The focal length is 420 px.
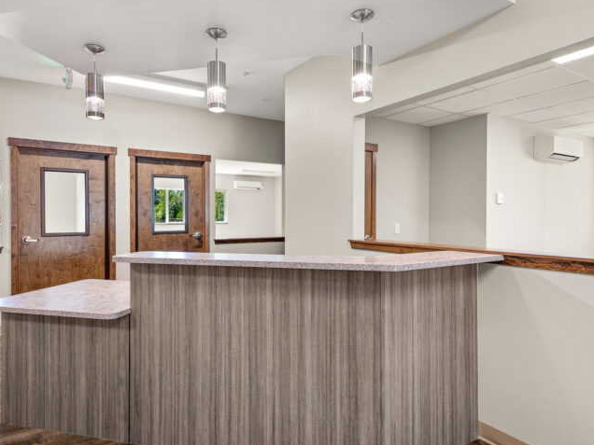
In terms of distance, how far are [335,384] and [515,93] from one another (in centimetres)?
279

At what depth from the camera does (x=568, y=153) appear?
4.65m

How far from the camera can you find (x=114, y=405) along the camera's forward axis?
7.28 feet

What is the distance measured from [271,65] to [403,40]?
162cm

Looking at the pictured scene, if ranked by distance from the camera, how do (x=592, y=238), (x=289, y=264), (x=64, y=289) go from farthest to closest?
(x=592, y=238) > (x=64, y=289) > (x=289, y=264)

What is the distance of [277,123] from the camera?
20.5 feet

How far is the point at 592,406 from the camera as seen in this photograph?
1.96 m

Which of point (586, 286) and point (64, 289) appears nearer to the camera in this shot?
point (586, 286)

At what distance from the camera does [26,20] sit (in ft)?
7.45

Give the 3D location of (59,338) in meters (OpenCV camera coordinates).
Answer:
(-1.33, 0.64, 2.25)

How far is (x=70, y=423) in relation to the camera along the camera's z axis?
2.28 meters

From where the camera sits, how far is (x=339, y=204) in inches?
145

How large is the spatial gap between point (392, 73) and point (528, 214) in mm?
2505

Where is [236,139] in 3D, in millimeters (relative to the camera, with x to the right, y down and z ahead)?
(-869, -1181, 5818)

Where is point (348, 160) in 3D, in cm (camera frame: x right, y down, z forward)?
(43, -53, 358)

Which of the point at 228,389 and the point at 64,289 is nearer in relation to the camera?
the point at 228,389

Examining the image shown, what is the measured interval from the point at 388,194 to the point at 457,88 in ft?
6.51

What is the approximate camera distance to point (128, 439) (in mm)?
2210

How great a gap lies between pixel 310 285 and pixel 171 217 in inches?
152

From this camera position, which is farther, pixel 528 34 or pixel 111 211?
pixel 111 211

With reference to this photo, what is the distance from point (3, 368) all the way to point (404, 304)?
2.28 m

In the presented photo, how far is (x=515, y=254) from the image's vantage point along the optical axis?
2278mm

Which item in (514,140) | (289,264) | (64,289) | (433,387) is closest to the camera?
(289,264)
